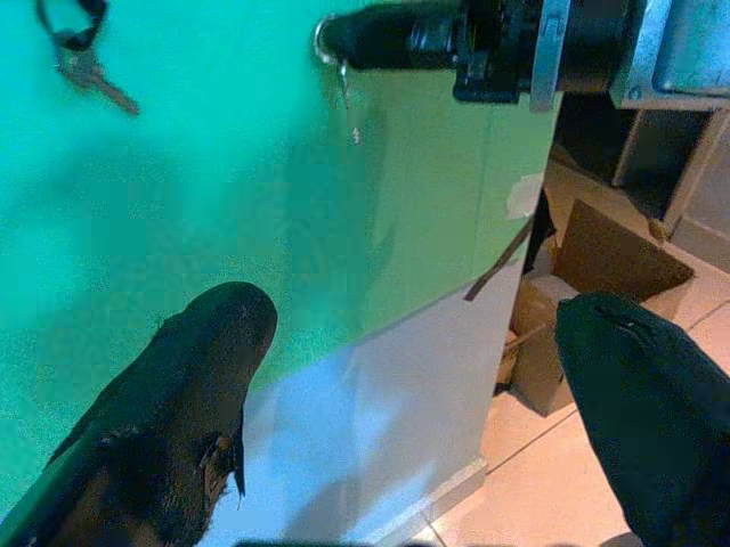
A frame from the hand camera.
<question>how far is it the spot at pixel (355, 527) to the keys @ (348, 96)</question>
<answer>about 26.7 inches</answer>
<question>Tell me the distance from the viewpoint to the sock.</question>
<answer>I can't spot any sock.</answer>
